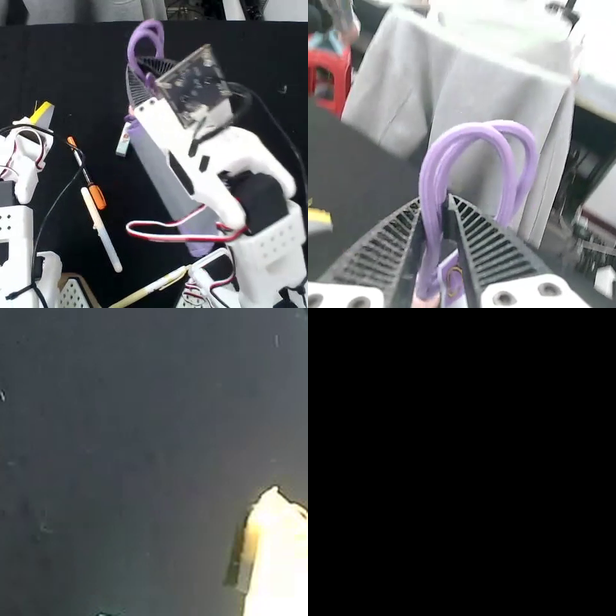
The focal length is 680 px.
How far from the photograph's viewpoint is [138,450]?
0.302m

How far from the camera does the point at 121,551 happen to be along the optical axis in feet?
0.948

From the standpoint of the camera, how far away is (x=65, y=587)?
0.265 m

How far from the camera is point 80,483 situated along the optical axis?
0.275 meters

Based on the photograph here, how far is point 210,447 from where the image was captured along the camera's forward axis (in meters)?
0.338

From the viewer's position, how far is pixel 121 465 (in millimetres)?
293

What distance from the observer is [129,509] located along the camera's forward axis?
294 millimetres

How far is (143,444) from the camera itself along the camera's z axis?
305 millimetres

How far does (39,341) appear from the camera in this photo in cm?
26.6

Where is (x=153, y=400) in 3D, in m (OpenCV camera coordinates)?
(0.000, -0.028, 0.311)
